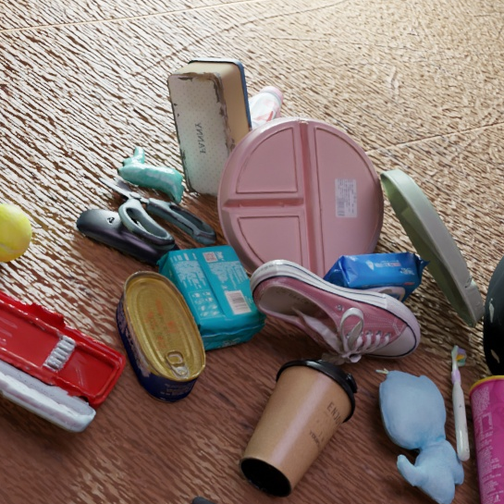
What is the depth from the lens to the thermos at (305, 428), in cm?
89.2
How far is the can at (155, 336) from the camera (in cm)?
93.3
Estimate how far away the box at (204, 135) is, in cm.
109.1
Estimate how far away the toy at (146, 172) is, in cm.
111.7
